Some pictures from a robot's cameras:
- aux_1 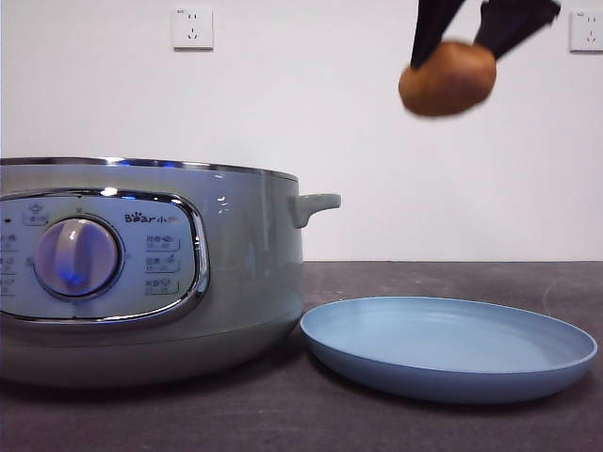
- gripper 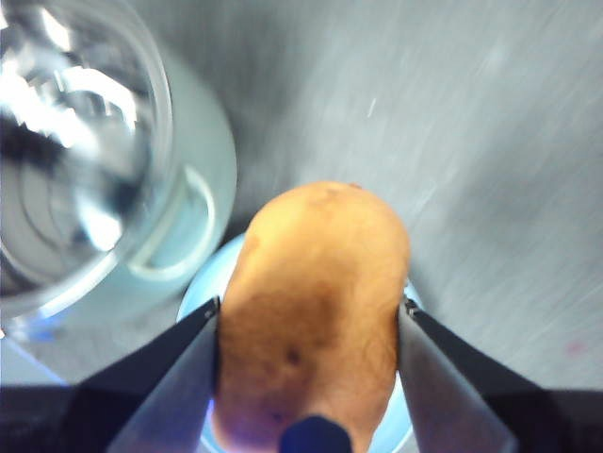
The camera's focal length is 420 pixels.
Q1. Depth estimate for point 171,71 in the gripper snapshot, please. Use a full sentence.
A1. From where the picture was taken, point 171,71 in the gripper snapshot is about 10.3 inches away.

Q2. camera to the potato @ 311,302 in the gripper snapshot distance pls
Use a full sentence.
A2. The estimated depth of the potato @ 311,302 in the gripper snapshot from the camera is 4.5 inches.

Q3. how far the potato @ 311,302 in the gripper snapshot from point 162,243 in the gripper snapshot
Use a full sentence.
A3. The straight-line distance between the potato @ 311,302 in the gripper snapshot and point 162,243 in the gripper snapshot is 7.0 inches.

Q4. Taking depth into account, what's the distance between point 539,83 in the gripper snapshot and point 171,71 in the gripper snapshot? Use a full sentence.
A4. The real-world distance between point 539,83 in the gripper snapshot and point 171,71 in the gripper snapshot is approximately 11.5 inches.

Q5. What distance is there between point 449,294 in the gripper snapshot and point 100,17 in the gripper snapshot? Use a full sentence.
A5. The direct distance between point 449,294 in the gripper snapshot and point 100,17 in the gripper snapshot works out to 12.7 inches.

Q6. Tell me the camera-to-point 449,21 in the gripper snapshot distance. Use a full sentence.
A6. Along the camera's viewing axis, point 449,21 in the gripper snapshot is 14.8 inches out.

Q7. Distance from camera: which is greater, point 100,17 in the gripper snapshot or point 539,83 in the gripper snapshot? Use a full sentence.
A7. Of point 100,17 in the gripper snapshot and point 539,83 in the gripper snapshot, the one with the larger depth is point 539,83 in the gripper snapshot.

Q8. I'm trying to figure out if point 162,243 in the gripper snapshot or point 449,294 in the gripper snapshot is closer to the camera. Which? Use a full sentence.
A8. Comparing how far point 162,243 in the gripper snapshot and point 449,294 in the gripper snapshot are from the camera, the nearer is point 162,243 in the gripper snapshot.

